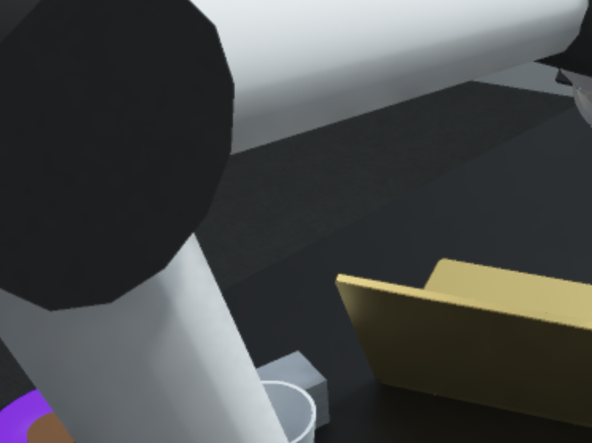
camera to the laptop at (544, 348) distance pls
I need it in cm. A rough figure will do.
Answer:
87
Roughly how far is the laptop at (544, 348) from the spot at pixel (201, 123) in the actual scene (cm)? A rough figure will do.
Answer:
65
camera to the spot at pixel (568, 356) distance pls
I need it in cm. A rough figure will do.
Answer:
86
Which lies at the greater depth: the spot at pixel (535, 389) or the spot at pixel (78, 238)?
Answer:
spot at pixel (535, 389)
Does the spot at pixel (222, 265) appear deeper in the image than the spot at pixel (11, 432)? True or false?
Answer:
True
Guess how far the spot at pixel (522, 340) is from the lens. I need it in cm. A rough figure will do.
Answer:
87
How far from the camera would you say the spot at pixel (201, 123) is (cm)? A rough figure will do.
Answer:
27
